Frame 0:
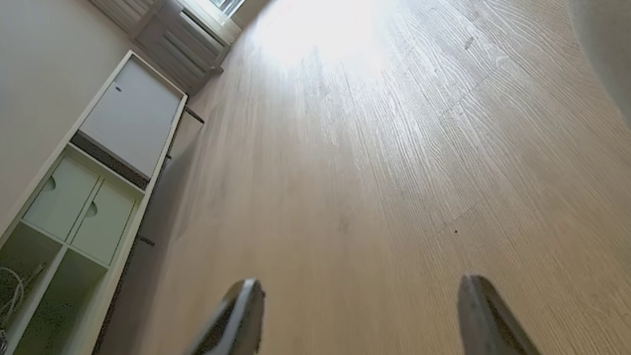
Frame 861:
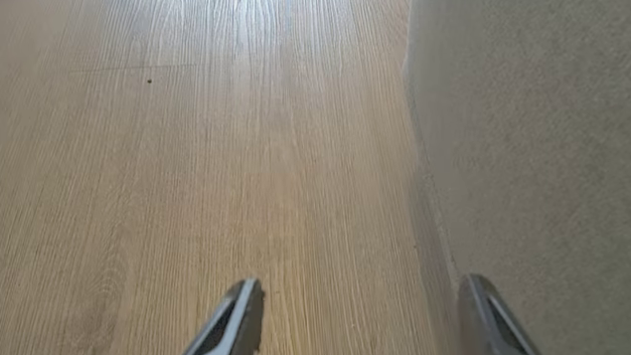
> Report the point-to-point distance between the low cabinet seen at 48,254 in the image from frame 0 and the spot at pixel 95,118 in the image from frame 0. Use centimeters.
67
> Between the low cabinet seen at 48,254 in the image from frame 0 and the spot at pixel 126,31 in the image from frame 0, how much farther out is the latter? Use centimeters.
194
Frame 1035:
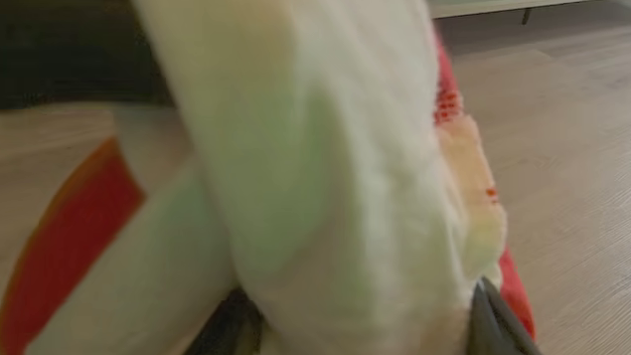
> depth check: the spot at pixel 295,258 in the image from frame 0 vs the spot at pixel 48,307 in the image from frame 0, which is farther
spot at pixel 48,307 in the image from frame 0
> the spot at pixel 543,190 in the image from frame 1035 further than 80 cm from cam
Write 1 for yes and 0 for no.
1
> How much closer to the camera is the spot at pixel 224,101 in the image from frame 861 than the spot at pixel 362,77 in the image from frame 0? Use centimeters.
92
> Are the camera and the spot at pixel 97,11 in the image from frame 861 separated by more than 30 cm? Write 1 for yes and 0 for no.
1
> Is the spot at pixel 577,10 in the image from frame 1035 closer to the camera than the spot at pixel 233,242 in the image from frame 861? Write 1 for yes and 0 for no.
0
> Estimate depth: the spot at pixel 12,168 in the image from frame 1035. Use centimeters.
93
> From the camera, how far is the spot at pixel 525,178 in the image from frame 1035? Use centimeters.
102
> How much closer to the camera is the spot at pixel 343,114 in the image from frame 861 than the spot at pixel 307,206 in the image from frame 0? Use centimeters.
70
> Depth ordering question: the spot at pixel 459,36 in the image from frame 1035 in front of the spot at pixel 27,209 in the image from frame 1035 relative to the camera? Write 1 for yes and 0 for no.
0
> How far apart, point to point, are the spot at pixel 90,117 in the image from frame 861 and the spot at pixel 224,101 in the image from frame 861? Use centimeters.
14
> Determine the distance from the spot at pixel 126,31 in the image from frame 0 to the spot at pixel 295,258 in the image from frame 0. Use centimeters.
289
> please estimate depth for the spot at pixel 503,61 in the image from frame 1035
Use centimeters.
153
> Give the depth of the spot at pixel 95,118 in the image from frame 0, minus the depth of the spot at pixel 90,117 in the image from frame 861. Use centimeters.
148
